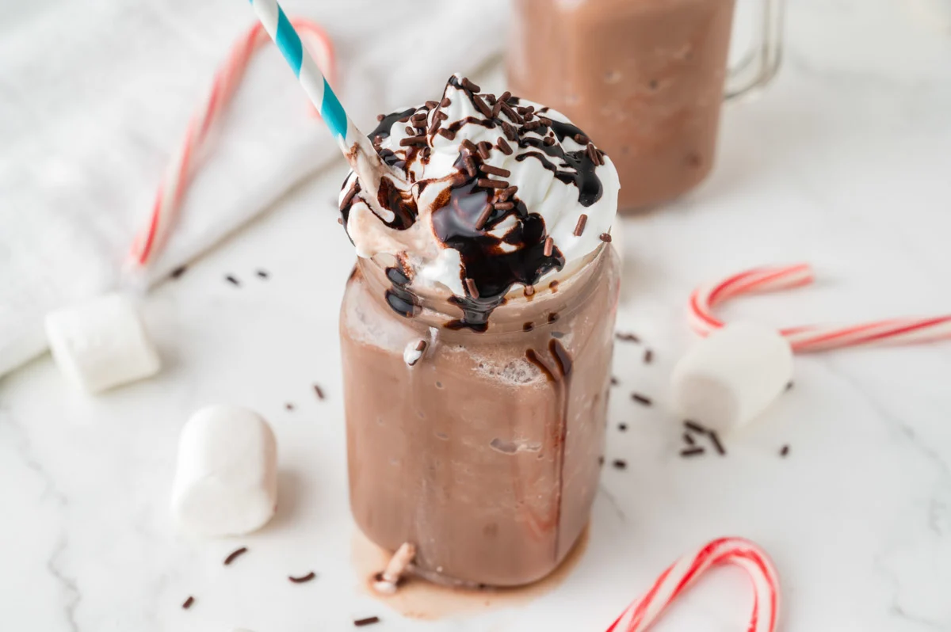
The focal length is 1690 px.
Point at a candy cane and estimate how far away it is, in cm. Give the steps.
Pixel: (205, 123)
Edges: (129, 256), (296, 19)
Size in pixels = √((296 - 129)² + (256 - 19)²) = 290 px
Real size ≈ 11.1 cm
Depth = focal length × real size / size in pixels = 1690 × 11.1 / 290 = 64.7 cm
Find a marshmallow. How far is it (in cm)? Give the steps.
Pixel: (225, 472)
Edges: (217, 535), (234, 405)
Size in pixels = √((234 - 217)² + (535 - 405)²) = 131 px
Real size ≈ 4.0 cm
Depth = focal length × real size / size in pixels = 1690 × 4.0 / 131 = 51.6 cm
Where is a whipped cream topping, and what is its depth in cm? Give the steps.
Pixel: (481, 196)
Edges: (341, 203), (618, 189)
Size in pixels = √((618 - 341)² + (203 - 189)²) = 277 px
Real size ≈ 7.1 cm
Depth = focal length × real size / size in pixels = 1690 × 7.1 / 277 = 43.3 cm
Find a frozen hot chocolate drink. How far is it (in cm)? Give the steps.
Pixel: (477, 334)
Edges: (470, 581), (485, 95)
Size in pixels = √((485 - 470)² + (581 - 95)²) = 486 px
Real size ≈ 12.9 cm
Depth = focal length × real size / size in pixels = 1690 × 12.9 / 486 = 44.9 cm
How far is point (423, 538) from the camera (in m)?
0.498
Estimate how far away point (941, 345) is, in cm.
59.2
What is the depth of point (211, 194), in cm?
63.6
